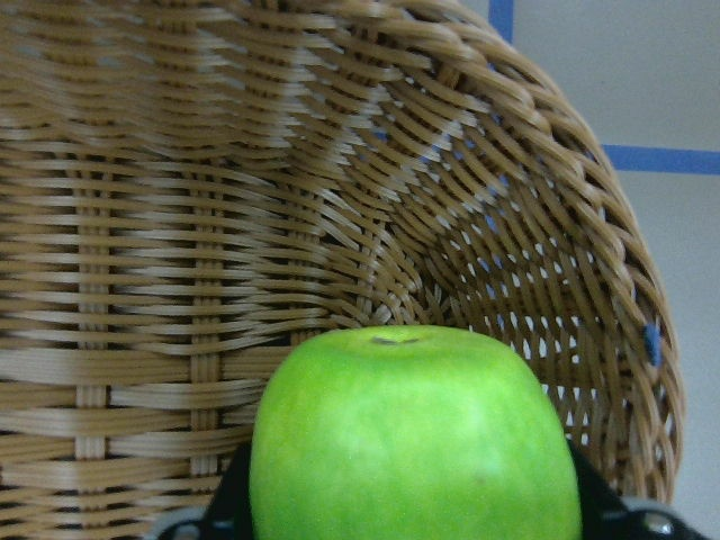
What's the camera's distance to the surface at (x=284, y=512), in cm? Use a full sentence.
The distance between the lens and the surface at (x=284, y=512) is 12 centimeters.
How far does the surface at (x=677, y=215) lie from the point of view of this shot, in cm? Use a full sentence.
In camera coordinates, the surface at (x=677, y=215) has a depth of 23 centimeters.
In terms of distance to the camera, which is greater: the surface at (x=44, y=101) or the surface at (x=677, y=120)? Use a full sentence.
Of the two, the surface at (x=44, y=101) and the surface at (x=677, y=120), the farther is the surface at (x=677, y=120).
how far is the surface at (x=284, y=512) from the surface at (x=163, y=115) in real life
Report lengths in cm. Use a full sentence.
A string stretched from the surface at (x=163, y=115) to the surface at (x=284, y=512) would measure 11 centimeters.
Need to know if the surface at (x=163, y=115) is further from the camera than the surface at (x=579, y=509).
Yes.
